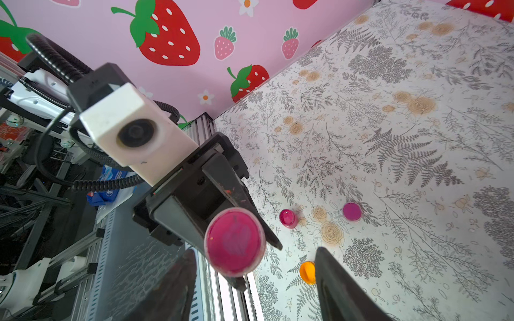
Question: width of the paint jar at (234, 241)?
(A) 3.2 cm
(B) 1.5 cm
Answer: A

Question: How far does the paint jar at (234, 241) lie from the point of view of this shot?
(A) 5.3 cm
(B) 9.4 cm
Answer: B

